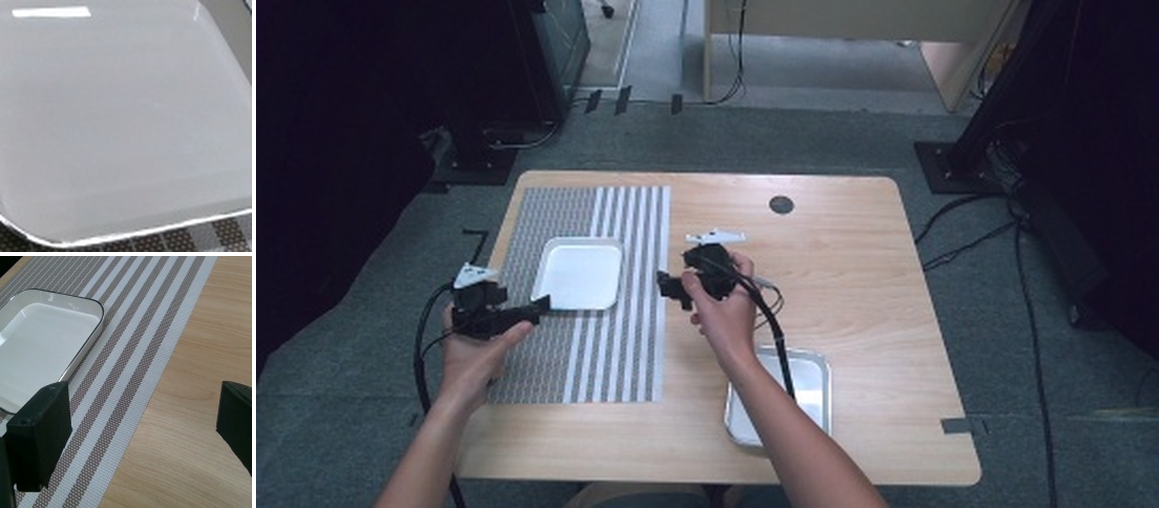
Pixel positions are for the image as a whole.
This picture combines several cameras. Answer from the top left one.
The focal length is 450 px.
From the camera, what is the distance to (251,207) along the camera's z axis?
18.3 cm

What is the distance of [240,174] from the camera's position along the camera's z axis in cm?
20.6

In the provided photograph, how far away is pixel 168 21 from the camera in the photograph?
252 millimetres

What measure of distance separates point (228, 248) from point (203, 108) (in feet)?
0.229

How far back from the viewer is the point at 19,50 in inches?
8.34

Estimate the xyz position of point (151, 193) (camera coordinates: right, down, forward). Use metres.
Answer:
(0.010, 0.028, 0.187)

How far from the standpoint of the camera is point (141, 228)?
0.177 meters

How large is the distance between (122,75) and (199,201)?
7.1cm

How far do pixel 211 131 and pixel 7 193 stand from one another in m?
0.100

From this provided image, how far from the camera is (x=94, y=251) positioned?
0.545 ft

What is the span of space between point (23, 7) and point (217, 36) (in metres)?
0.105

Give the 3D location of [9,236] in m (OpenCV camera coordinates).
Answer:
(-0.043, 0.041, 0.160)

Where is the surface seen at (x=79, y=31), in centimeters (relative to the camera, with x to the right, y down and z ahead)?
(-2.4, -4.7, 23.0)

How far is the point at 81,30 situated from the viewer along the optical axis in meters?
0.231

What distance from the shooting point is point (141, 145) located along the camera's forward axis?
0.200 m

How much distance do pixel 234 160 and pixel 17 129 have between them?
0.098m

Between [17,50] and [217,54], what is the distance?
0.105 m

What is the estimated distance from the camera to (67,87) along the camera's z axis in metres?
0.207
